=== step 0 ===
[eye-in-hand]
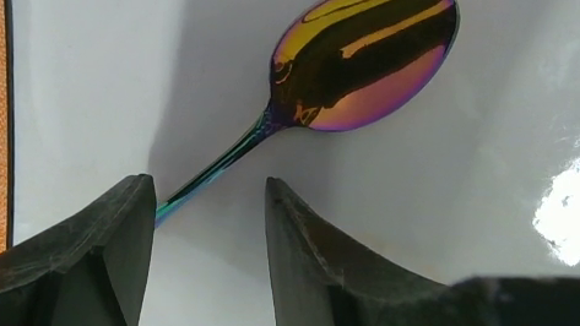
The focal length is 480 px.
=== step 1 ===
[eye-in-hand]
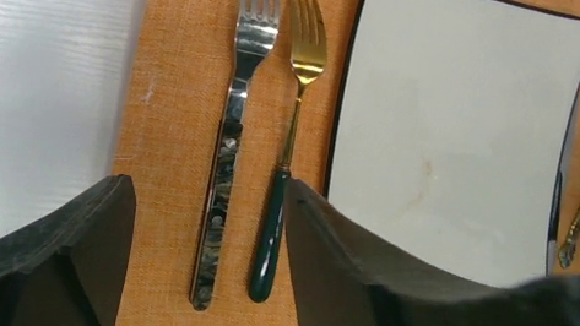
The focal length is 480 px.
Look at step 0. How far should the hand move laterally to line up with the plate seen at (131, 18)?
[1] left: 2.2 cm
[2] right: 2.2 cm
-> [1] left: 2.2 cm
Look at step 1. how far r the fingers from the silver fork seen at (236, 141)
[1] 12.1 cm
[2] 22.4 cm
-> [1] 12.1 cm
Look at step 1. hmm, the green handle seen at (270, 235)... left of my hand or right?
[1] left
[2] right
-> [2] right
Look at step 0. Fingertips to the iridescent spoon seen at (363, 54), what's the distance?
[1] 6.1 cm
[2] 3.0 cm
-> [1] 6.1 cm
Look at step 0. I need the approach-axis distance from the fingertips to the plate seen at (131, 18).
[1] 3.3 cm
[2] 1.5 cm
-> [1] 3.3 cm
